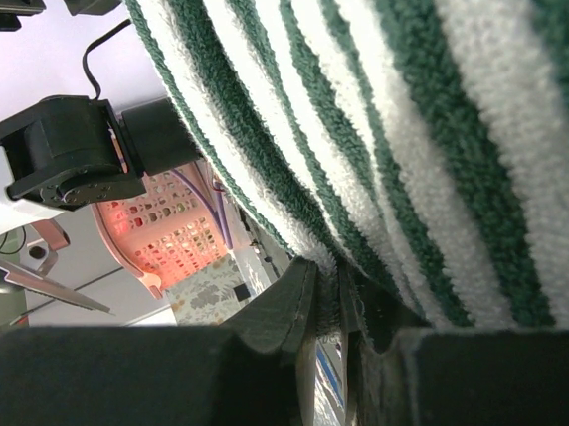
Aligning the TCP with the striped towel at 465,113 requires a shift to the right.
